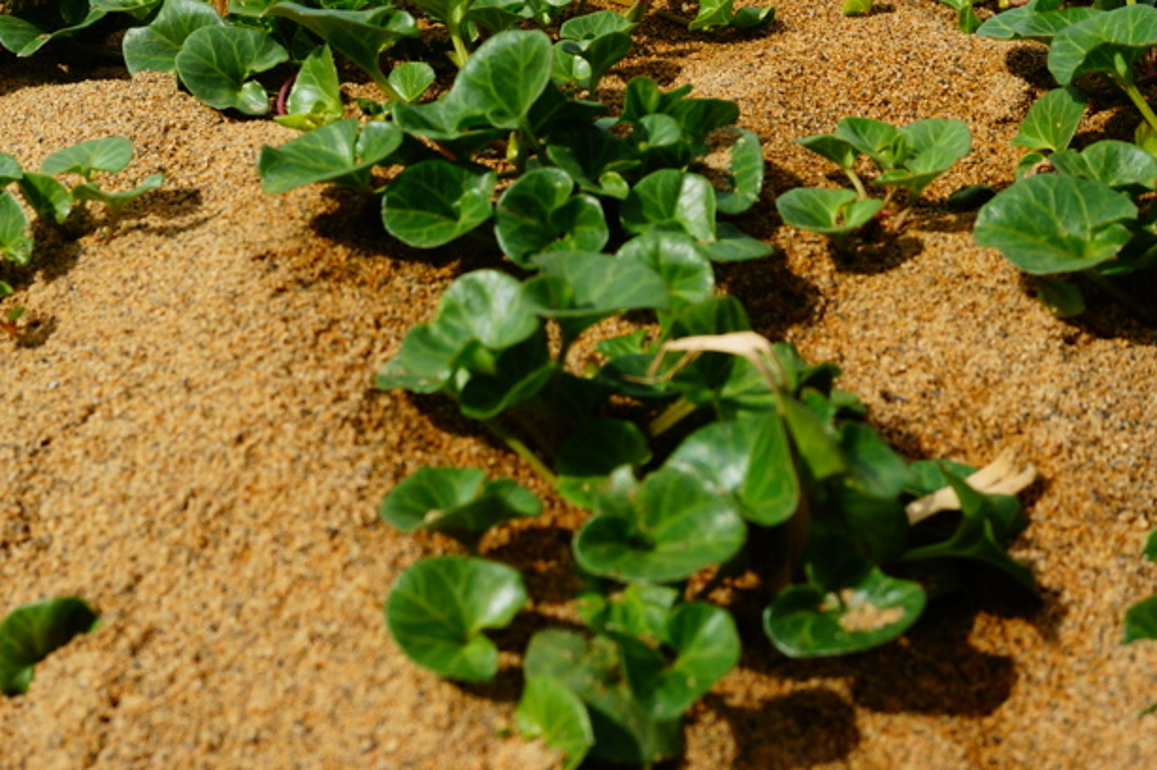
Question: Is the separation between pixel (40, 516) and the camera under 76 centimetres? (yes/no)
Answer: yes

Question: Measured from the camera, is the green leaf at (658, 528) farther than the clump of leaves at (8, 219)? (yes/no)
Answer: no

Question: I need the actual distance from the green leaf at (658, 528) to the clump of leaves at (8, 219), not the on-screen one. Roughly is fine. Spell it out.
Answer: twenty-six centimetres

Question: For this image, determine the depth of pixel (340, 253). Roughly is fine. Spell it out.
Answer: fifty-one centimetres

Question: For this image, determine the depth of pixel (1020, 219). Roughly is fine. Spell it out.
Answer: forty-eight centimetres

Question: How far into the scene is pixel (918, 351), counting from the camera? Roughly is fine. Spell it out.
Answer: forty-eight centimetres

